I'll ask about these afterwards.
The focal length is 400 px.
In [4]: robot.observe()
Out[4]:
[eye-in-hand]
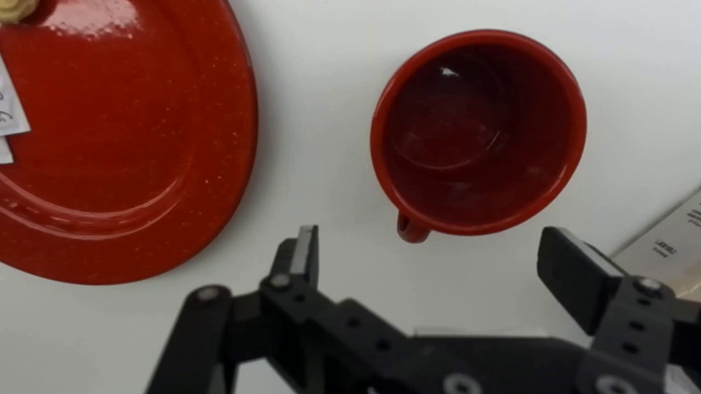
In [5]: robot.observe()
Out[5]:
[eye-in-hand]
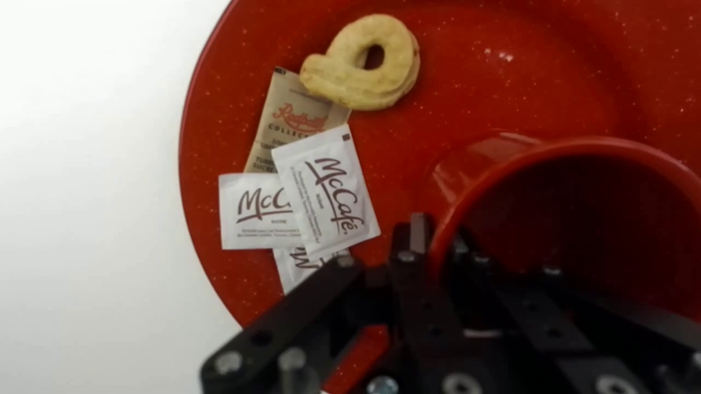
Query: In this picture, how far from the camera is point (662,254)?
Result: around 15.5 centimeters
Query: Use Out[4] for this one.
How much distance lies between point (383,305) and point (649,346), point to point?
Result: around 22.7 centimeters
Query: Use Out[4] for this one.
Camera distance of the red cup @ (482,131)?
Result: around 25.3 centimeters
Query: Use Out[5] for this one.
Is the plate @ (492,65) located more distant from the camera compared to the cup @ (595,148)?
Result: yes
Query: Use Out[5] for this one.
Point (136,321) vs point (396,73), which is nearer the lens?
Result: point (396,73)
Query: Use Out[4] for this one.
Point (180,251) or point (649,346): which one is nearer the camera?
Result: point (649,346)
